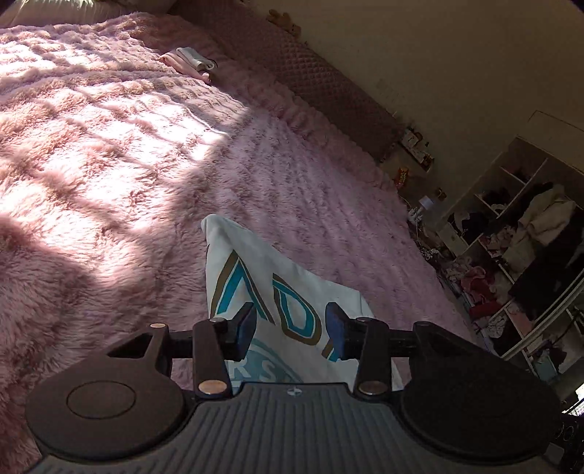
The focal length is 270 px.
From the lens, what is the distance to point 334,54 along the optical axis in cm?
178.5

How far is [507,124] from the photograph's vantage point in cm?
202.8

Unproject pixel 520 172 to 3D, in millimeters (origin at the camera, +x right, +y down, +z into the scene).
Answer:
(2465, -783, 2117)

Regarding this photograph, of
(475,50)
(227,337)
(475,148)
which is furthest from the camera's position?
(475,148)

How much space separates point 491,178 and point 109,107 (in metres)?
3.274

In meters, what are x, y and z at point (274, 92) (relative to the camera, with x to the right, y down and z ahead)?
(-0.106, -0.875, 1.399)

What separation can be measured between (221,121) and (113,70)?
35.0 centimetres

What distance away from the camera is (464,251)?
7.687ft

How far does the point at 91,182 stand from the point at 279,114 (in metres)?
1.339

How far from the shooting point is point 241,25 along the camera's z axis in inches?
56.79

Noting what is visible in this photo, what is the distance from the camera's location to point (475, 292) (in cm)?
199.2

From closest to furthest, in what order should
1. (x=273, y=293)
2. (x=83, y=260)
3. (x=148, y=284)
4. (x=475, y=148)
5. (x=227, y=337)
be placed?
1. (x=227, y=337)
2. (x=83, y=260)
3. (x=148, y=284)
4. (x=273, y=293)
5. (x=475, y=148)

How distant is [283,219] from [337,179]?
28.41 inches

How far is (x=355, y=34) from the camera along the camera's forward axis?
168.1 centimetres

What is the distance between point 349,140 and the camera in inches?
71.37

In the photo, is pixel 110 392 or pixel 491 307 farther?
pixel 491 307

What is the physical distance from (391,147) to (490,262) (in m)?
1.427

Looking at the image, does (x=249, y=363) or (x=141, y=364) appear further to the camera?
(x=249, y=363)

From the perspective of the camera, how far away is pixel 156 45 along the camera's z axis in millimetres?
906

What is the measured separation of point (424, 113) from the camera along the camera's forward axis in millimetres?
2048

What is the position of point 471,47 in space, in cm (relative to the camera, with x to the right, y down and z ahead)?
(164.4, -181.4, 159.5)

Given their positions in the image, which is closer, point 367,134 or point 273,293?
point 273,293

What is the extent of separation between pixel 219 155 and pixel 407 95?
2155 millimetres
